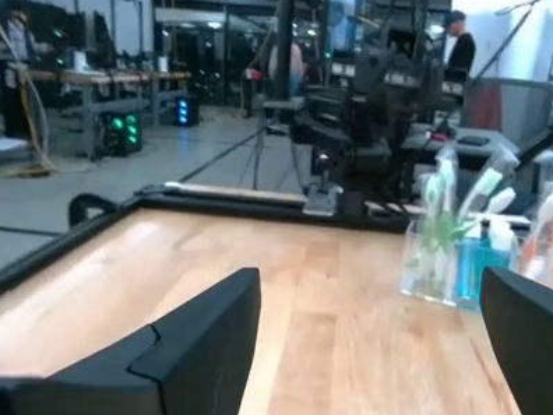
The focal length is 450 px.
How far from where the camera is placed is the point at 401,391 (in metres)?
0.374

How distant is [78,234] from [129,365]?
625 mm

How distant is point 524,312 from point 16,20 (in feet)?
17.108

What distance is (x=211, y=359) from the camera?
77 millimetres

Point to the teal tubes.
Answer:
(475, 261)

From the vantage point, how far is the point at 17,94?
4.536 m

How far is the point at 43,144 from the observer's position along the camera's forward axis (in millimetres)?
4516

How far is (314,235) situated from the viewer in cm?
72.2

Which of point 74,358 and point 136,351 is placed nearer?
point 136,351

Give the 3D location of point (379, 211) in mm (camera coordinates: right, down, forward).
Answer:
(182, 7, 781)

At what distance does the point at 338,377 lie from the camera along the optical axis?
0.389 meters

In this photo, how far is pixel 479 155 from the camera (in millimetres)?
1242

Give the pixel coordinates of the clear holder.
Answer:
(423, 271)

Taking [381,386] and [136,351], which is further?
[381,386]

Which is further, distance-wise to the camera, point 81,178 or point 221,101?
point 221,101

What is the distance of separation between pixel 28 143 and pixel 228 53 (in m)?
2.421

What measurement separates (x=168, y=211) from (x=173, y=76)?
17.545 feet

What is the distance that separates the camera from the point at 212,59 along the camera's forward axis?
18.513ft

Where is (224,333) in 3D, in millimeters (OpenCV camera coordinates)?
(-9, 22, 82)
